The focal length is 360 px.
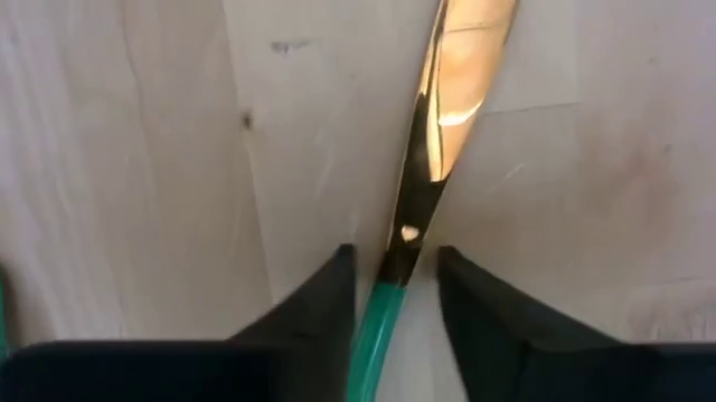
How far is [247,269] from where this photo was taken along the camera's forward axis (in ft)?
0.337

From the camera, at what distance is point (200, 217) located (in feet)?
0.323

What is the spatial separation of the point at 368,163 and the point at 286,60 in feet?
0.108

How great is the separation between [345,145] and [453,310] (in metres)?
0.049

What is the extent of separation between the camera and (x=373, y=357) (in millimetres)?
103

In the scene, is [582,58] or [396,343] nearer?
[582,58]

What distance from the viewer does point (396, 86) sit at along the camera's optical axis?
0.091 metres

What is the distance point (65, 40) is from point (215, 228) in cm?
5.9

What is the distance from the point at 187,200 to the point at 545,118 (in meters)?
0.096

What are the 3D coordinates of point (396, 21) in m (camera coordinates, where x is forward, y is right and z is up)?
(0.087, 0.009, 0.044)

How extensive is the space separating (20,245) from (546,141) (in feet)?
0.478

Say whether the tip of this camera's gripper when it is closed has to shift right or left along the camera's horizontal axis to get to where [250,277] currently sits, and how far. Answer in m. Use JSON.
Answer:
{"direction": "left", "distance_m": 0.042}

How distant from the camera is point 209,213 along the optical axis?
99 mm

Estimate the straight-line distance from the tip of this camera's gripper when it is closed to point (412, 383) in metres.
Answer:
0.039

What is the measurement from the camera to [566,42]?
3.42 inches

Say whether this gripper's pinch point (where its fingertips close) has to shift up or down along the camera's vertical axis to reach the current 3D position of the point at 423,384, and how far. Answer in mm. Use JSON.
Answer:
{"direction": "down", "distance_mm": 38}

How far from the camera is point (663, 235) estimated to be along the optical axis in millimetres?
97

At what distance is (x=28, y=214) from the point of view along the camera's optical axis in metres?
0.097

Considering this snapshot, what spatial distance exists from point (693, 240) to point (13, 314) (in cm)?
19.4

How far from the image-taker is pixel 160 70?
8.9cm

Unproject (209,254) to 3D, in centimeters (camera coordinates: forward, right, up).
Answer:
(10.1, -4.2, -1.4)

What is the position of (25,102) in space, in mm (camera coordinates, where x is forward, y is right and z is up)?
(91, -86, 26)

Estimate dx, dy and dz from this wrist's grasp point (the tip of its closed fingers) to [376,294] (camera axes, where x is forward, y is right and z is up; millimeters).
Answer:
(-7, -6, -7)
